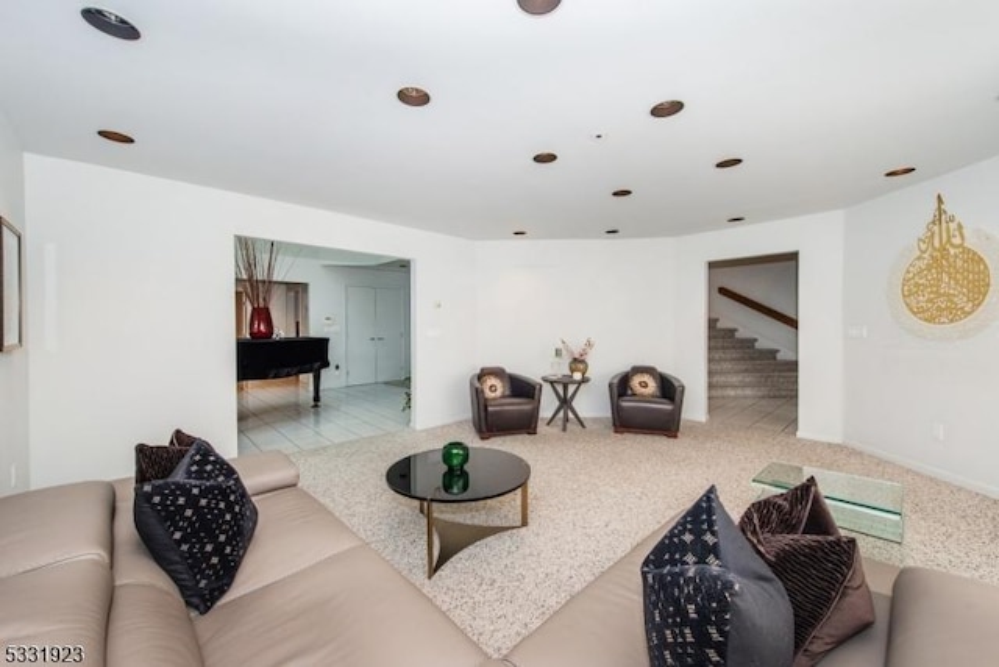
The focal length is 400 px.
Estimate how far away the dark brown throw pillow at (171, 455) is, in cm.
148.5
